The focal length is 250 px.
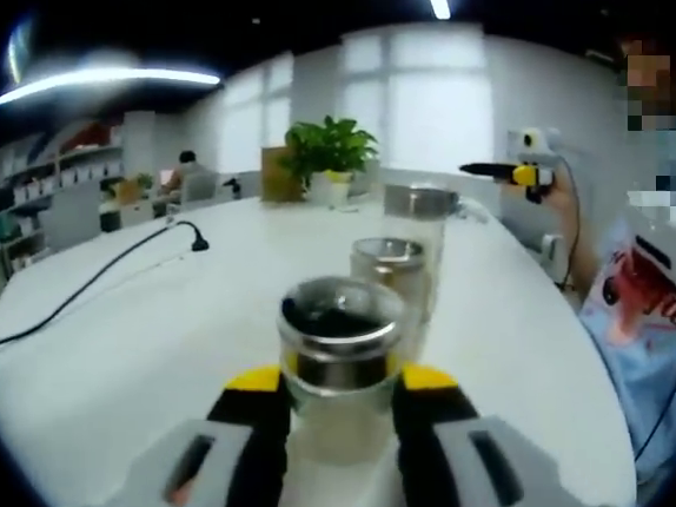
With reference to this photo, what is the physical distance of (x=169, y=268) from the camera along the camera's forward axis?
33.7 centimetres

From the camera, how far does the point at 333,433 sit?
0.278 feet

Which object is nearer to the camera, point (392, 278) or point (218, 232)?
point (392, 278)

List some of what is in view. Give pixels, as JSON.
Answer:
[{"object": "white table", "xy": [136, 331]}]

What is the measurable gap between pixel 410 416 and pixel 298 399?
4.5cm

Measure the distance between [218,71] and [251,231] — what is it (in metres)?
4.256

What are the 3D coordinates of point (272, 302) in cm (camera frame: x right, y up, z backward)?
(-6.9, -5.1, -25.1)

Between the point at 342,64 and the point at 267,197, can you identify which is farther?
the point at 342,64

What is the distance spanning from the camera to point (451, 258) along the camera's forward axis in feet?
1.266

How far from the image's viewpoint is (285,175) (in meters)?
1.038

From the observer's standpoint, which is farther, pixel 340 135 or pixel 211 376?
pixel 340 135

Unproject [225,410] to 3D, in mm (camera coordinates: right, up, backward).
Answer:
(-42, -57, -70)

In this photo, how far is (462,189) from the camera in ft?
6.843

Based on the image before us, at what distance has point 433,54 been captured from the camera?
5.872 feet

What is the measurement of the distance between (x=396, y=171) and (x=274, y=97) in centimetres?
205.4

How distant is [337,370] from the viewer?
0.249ft

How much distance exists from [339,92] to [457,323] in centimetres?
293.2

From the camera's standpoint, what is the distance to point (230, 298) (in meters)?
0.255
